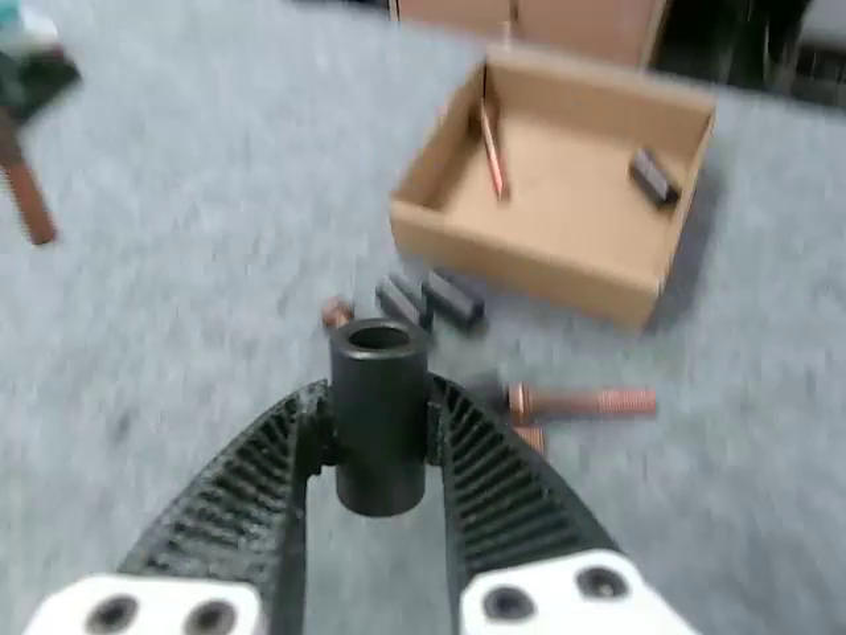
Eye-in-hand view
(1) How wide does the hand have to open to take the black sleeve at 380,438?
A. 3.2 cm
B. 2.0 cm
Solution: B. 2.0 cm
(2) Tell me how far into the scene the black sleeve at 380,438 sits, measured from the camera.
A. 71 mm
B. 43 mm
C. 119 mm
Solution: C. 119 mm
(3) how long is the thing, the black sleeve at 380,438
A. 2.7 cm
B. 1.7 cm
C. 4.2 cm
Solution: C. 4.2 cm
